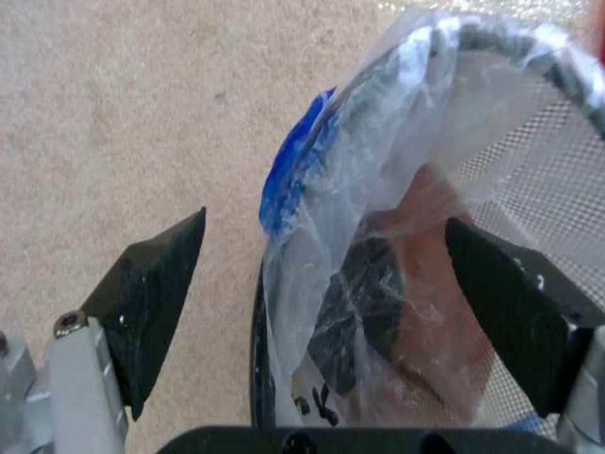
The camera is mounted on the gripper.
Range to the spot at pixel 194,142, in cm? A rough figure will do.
38

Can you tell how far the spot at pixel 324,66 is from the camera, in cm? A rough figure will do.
42

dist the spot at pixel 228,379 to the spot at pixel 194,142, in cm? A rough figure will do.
22

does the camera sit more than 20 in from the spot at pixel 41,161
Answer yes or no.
No

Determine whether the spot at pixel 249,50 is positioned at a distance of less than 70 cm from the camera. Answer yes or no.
Yes

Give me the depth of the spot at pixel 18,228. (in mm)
332

